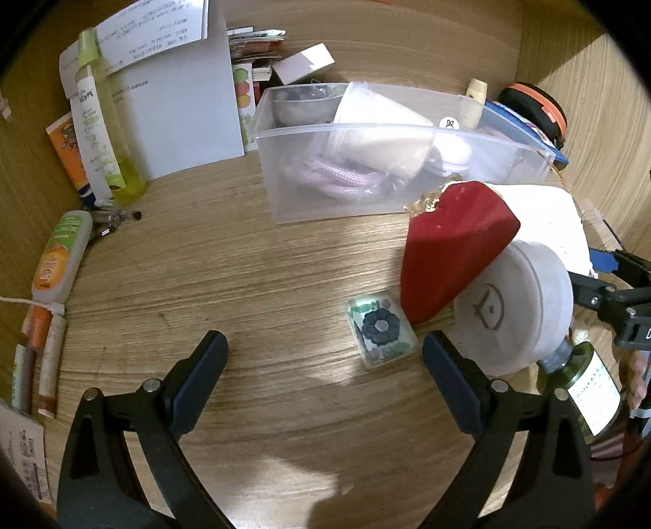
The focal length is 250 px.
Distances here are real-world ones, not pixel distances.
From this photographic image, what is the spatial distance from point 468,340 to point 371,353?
0.054 m

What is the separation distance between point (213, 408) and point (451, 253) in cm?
13.4

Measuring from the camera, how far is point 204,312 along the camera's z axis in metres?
0.133

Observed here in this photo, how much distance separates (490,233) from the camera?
8.6cm

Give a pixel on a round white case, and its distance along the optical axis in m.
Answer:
(517, 309), 0.078 m

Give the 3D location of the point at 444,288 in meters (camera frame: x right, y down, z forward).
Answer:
(0.053, 0.011, 0.102)

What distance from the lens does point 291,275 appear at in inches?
5.97

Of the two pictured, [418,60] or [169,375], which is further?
[418,60]

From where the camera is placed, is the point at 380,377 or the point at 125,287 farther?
the point at 125,287

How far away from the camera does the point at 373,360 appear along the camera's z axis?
114mm

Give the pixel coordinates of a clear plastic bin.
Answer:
[366, 134]

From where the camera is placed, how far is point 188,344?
0.394 ft

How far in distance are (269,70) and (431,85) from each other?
305 millimetres

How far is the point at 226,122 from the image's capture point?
228 millimetres

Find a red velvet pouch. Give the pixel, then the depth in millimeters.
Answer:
(452,252), 102 millimeters

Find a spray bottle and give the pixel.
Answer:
(102, 122)

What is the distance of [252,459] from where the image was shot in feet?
0.274

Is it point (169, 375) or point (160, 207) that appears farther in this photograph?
point (160, 207)

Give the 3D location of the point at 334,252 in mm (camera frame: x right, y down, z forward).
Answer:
(6, -7, 164)

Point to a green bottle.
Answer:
[586,391]

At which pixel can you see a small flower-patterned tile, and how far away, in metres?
[381, 328], 0.117 metres

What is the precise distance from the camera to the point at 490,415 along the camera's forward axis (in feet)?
0.173

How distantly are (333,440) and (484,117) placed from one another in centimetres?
33.9
